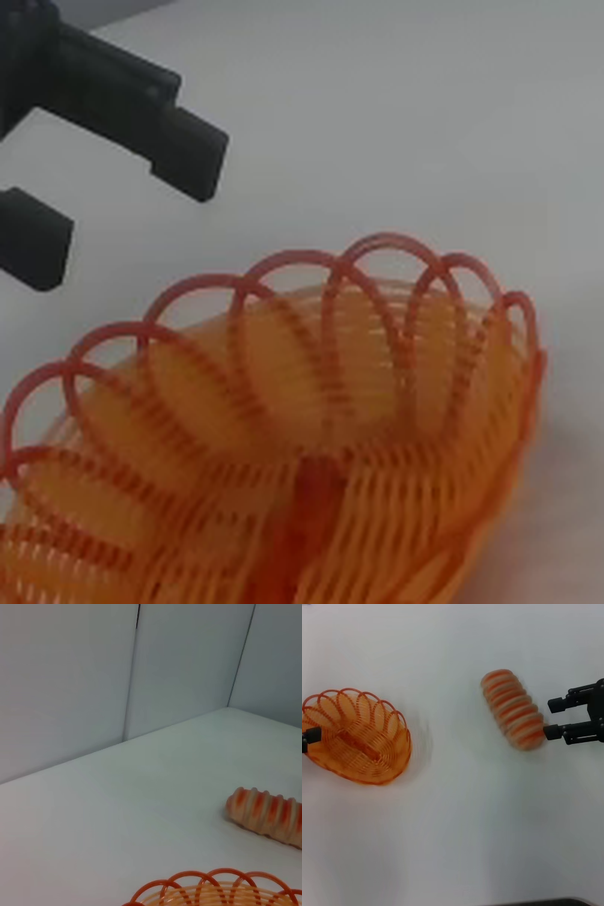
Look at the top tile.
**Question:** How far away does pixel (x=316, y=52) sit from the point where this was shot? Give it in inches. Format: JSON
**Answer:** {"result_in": 31.3}

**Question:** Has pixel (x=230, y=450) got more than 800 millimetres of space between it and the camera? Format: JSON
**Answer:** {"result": false}

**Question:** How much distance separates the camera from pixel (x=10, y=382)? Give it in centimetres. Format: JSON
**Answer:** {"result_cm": 58.5}

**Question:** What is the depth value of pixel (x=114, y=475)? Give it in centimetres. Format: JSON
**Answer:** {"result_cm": 46.9}

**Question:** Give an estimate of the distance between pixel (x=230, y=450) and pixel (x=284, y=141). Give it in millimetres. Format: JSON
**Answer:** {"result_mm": 252}

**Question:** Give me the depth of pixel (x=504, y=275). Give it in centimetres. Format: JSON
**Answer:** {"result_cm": 57.5}

